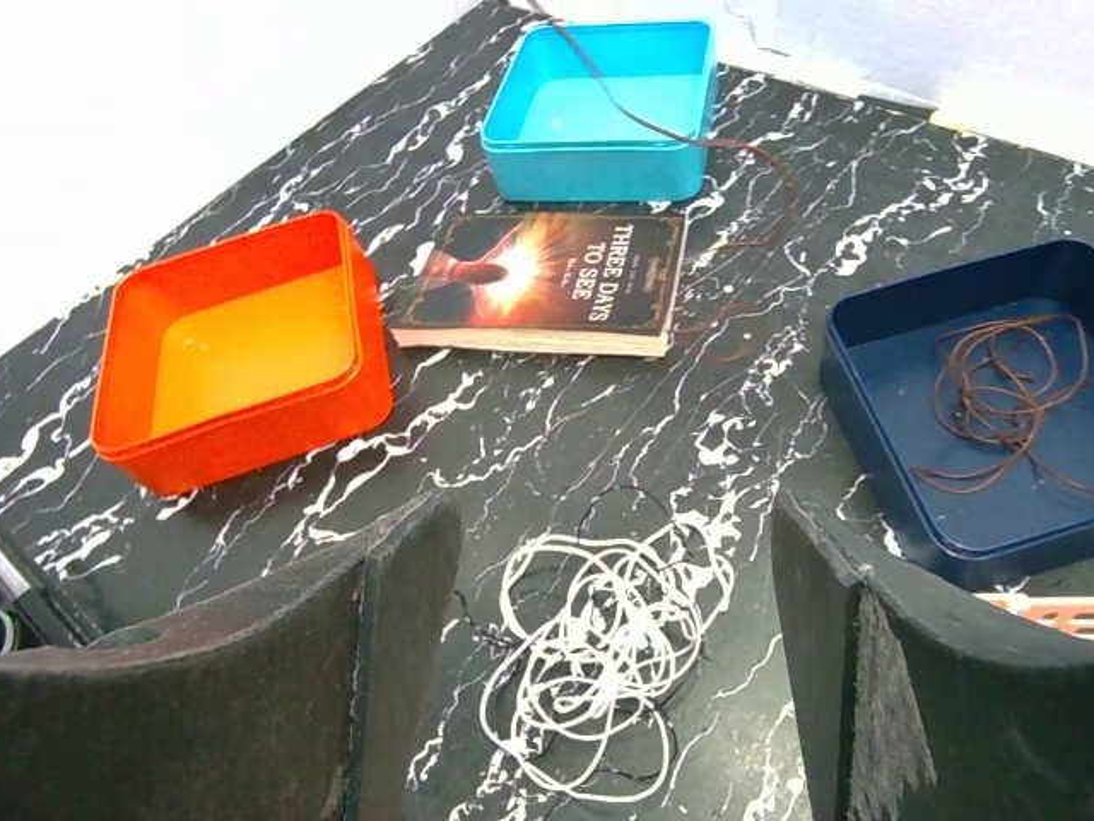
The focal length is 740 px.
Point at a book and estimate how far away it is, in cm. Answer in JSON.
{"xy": [544, 281], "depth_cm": 57.8}
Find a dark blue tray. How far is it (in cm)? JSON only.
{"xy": [1033, 512], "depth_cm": 43.2}
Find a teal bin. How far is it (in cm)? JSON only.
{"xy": [570, 153], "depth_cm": 60.3}
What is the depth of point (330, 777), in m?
0.090
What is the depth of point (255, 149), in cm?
74.9
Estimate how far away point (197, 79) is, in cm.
69.7
